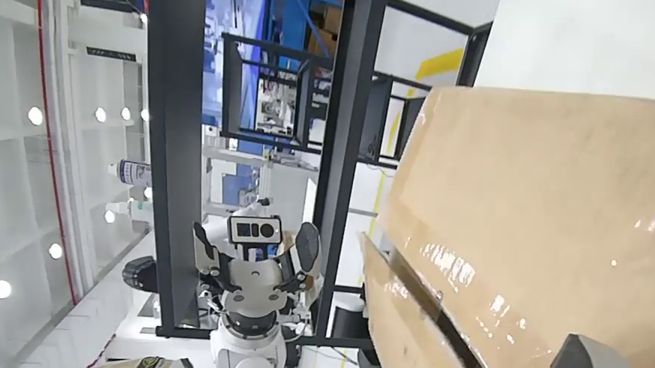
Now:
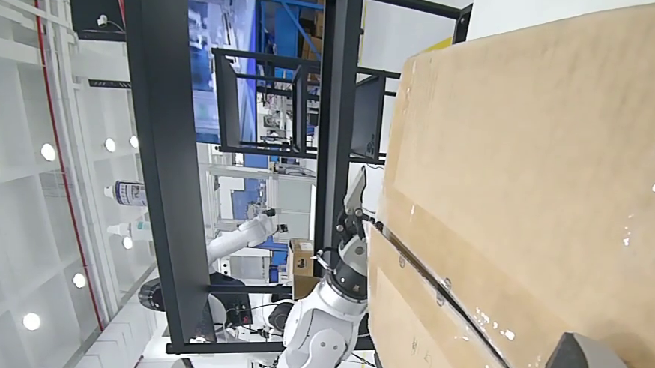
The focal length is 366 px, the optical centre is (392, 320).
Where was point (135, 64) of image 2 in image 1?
[154, 45]
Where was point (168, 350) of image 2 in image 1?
[155, 332]
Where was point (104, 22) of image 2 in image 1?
out of view
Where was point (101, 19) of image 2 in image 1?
out of view
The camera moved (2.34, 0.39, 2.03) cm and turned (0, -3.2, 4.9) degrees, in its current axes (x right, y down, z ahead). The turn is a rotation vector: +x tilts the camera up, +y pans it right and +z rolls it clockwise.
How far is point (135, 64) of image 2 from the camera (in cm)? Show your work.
Same point in image 1: (154, 45)
Lens distortion: too large to triangulate
Estimated depth ≈ 52.9 cm
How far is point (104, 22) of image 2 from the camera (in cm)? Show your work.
Same point in image 1: out of view, so can't triangulate
Estimated depth ≈ 244.2 cm
